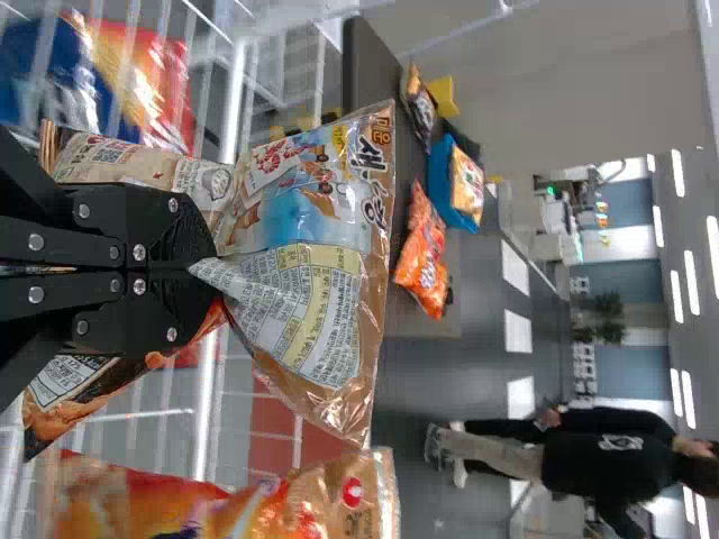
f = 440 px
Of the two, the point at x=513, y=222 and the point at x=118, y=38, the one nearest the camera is the point at x=118, y=38.
